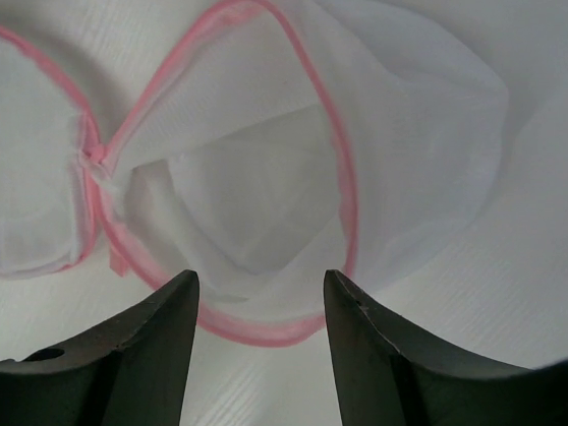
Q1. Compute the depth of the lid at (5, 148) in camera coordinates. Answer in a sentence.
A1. The depth of the lid at (5, 148) is 250 mm.

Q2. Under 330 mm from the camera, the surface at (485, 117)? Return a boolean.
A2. true

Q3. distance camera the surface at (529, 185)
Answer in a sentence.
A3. Measured from the camera, the surface at (529, 185) is 214 mm away.

